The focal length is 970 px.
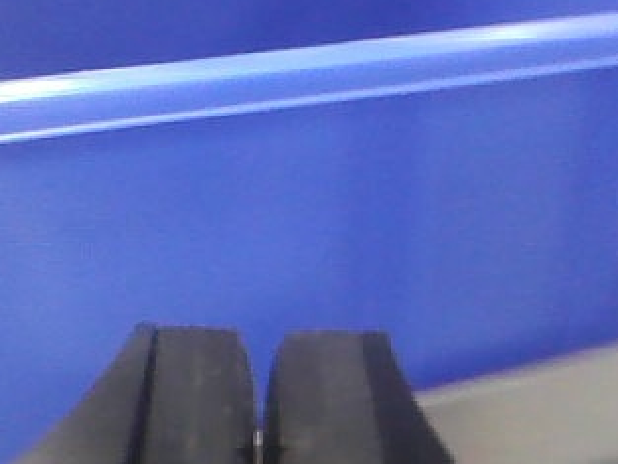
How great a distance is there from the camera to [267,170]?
12.20 inches

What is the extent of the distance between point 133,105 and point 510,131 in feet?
0.43

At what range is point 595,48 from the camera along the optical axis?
14.12 inches

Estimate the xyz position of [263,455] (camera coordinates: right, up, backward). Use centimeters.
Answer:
(-0.5, -2.2, -9.8)

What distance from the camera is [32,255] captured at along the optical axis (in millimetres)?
290

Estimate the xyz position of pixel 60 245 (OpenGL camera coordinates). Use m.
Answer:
(-0.076, -0.004, -0.293)

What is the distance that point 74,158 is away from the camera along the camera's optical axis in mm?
307

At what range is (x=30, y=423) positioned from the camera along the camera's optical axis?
331 millimetres

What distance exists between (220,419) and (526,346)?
13.54 inches

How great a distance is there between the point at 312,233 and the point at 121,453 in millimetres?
233

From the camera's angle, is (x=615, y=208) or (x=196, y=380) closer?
(x=196, y=380)

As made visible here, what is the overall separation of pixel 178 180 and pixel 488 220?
0.12m

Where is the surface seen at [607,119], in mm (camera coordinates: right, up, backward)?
(109, 42, -367)

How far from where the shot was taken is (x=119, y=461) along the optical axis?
0.294ft

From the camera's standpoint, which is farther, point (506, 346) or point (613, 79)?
point (506, 346)

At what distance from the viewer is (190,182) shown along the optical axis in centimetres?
31.5

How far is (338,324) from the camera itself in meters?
0.39

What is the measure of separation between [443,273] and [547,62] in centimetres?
9.0

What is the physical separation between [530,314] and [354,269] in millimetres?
103

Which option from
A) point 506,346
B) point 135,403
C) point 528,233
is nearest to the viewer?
point 135,403

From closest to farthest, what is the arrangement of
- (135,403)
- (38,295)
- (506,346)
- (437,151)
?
(135,403) → (38,295) → (437,151) → (506,346)

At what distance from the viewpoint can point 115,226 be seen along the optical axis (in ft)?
1.00

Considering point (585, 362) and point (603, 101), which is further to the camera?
point (585, 362)
